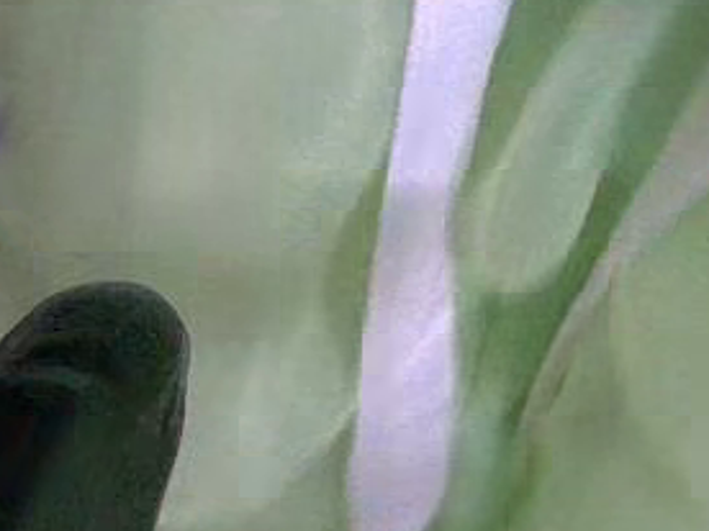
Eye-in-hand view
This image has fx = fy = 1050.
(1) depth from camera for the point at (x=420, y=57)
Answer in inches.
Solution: Its depth is about 5.9 inches.
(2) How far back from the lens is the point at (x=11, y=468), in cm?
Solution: About 6.9 centimetres.
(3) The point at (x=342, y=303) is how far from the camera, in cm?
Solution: That's 18.5 centimetres.
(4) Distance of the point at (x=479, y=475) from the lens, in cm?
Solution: 24.1 centimetres.
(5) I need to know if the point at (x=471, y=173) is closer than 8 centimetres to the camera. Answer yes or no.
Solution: no
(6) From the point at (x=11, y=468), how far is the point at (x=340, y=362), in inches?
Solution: Best guess: 5.1 inches.
